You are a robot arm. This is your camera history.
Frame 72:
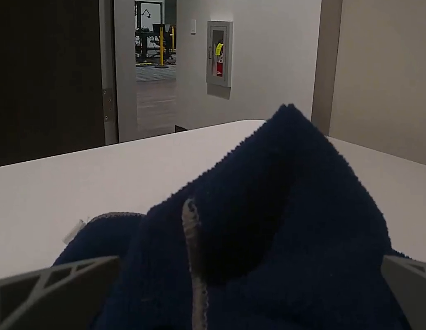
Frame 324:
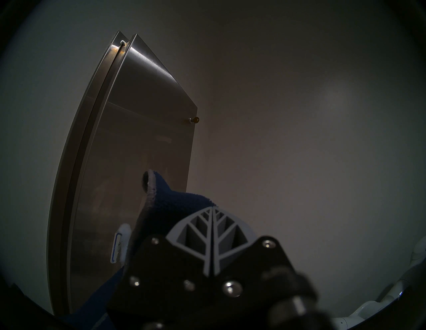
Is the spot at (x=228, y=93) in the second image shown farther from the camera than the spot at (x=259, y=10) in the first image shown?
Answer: No
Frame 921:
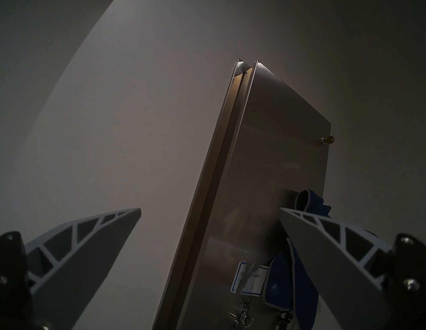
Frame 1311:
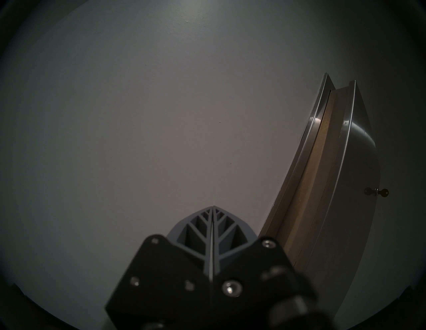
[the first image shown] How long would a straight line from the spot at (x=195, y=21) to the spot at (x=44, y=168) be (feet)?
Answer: About 10.2 feet
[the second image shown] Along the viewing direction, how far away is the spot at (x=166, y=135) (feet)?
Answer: About 1.3 feet
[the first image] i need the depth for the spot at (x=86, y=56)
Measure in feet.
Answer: About 4.0 feet
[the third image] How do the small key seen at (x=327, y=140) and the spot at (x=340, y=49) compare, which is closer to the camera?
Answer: The small key seen at (x=327, y=140)
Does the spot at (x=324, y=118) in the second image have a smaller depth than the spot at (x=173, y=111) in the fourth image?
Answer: No
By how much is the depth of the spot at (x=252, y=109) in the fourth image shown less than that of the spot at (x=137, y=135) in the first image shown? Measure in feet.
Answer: 4.2 feet
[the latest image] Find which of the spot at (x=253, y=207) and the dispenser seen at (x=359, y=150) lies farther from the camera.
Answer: The dispenser seen at (x=359, y=150)
